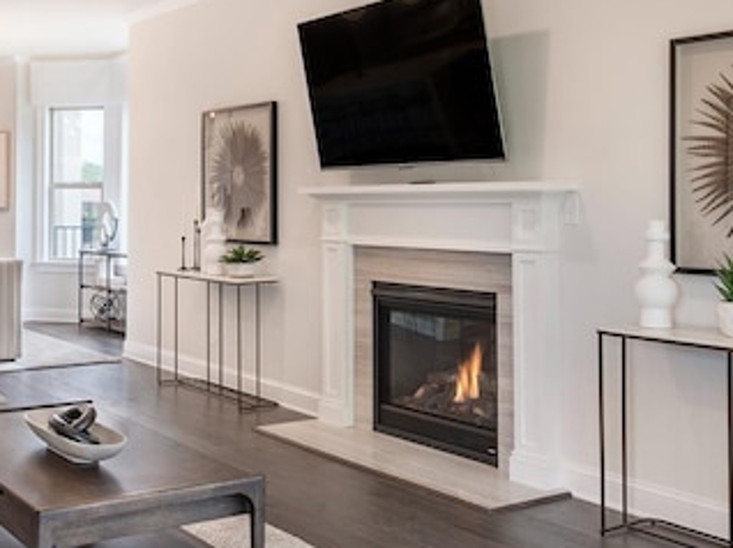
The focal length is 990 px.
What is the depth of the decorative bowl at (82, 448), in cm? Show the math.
Edges: (24, 417), (124, 446)
Actual size ≈ 31.6 cm
Apparent size = sqrt((124 - 24)^2 + (446 - 417)^2) = 104 px
Distance = focal length * actual size / apparent size = 990 * 31.6 / 104 = 300.8 cm
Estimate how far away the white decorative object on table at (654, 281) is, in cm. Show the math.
Edges: (657, 219), (656, 329)
Actual size ≈ 39.8 cm
Apparent size = sqrt((657 - 656)^2 + (329 - 219)^2) = 110 px
Distance = focal length * actual size / apparent size = 990 * 39.8 / 110 = 358.2 cm
